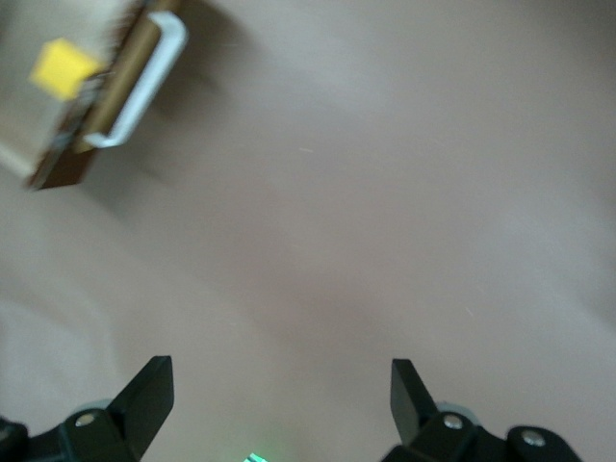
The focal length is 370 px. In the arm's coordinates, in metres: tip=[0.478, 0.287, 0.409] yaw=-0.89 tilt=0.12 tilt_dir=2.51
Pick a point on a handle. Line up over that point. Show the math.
Handle: pixel (174, 34)
Spot straight below the gripper: (331, 231)
Error right in the picture ≈ -0.165 m
Error up in the picture ≈ 0.242 m
Picture right, in the arm's axes = (cos(yaw), sin(yaw)) = (cos(-0.89), sin(-0.89)) = (0.629, -0.777)
Picture up, in the arm's axes = (-sin(yaw), cos(yaw)) = (0.777, 0.629)
Move = error right × picture right + error up × picture up = -0.165 × (0.629, -0.777) + 0.242 × (0.777, 0.629) = (0.084, 0.280) m
Goal = tip + move = (0.478, 0.287) + (0.084, 0.280) = (0.562, 0.567) m
Length of the move = √(0.084² + 0.280²) = 0.292 m
Lined up before moving (within 0.02 m)? 0.292 ≥ 0.02, so no
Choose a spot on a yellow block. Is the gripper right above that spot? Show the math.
Yellow block: pixel (63, 66)
Spot straight below the gripper: (331, 231)
Error right in the picture ≈ -0.283 m
Error up in the picture ≈ 0.206 m
Picture right, in the arm's axes = (cos(yaw), sin(yaw)) = (cos(-0.89), sin(-0.89)) = (0.629, -0.777)
Picture up, in the arm's axes = (-sin(yaw), cos(yaw)) = (0.777, 0.629)
Move = error right × picture right + error up × picture up = -0.283 × (0.629, -0.777) + 0.206 × (0.777, 0.629) = (-0.018, 0.349) m
Goal = tip + move = (0.478, 0.287) + (-0.018, 0.349) = (0.460, 0.636) m
Length of the move = √((-0.018)² + 0.349²) = 0.349 m
Lined up (within 0.02 m)? 0.349 ≥ 0.02, so no
